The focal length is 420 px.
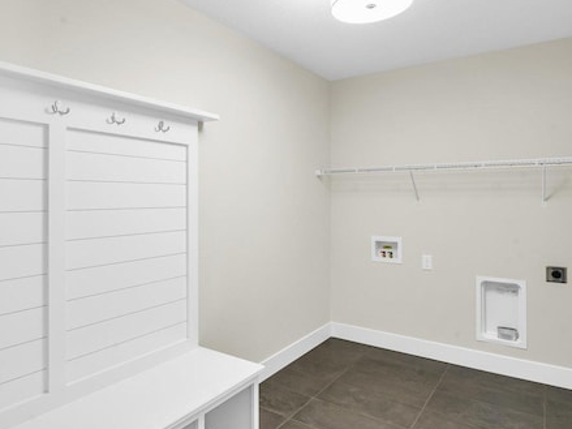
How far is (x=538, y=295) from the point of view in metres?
3.20

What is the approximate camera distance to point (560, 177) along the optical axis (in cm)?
309

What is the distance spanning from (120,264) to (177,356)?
2.06ft

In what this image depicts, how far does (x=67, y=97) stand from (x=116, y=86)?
333mm

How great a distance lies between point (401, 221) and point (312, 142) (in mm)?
985

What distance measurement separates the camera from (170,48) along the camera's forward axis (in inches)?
87.0

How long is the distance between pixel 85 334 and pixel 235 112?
1583 mm

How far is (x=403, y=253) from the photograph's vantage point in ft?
12.0

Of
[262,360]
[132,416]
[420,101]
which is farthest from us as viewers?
[420,101]

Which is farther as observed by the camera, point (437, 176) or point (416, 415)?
point (437, 176)

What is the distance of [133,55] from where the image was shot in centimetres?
201

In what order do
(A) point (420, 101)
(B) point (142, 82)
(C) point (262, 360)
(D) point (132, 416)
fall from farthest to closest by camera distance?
(A) point (420, 101) > (C) point (262, 360) > (B) point (142, 82) > (D) point (132, 416)

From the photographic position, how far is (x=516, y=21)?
2.71 m

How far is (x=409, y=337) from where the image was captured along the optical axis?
12.0 ft

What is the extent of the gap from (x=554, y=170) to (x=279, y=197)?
6.13ft

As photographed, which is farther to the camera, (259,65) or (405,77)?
(405,77)

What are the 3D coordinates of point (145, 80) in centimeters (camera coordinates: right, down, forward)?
(-72, -69, 208)

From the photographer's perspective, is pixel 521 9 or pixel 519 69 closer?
pixel 521 9

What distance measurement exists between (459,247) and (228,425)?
86.2 inches

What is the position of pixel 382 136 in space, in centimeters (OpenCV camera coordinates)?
(81, -67, 371)

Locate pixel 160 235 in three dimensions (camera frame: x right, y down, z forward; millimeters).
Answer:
(-650, 107, 2142)

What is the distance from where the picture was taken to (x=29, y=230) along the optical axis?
1.56 metres

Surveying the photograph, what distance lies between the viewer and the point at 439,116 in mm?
3477
